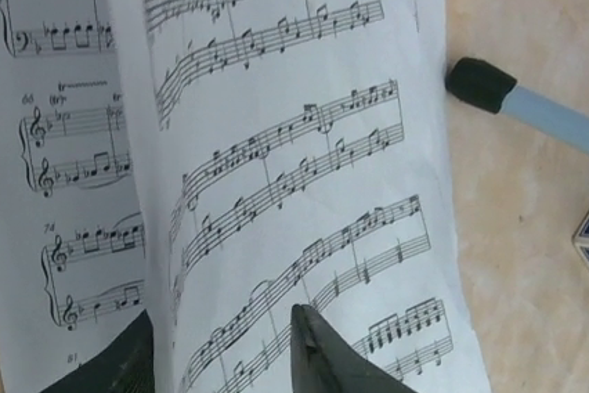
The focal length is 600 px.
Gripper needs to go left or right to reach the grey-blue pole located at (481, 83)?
The answer is right.

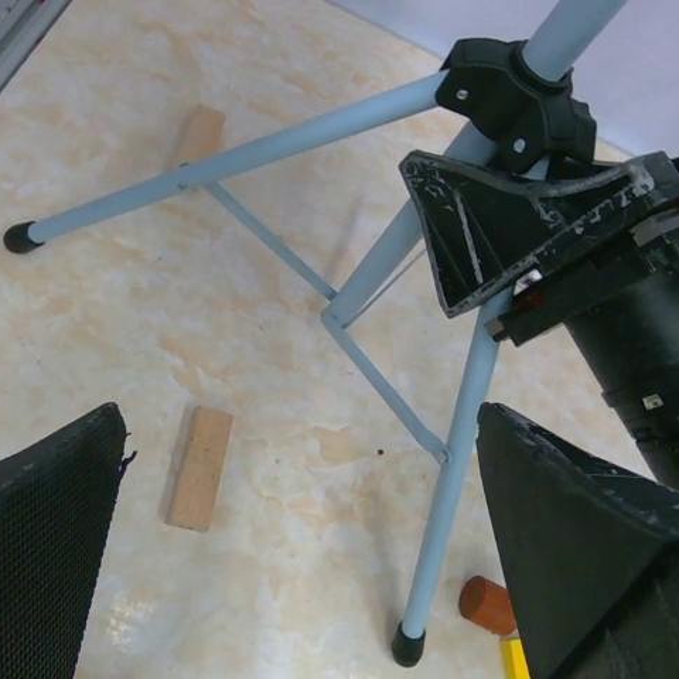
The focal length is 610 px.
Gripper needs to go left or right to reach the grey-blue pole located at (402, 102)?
The answer is right.

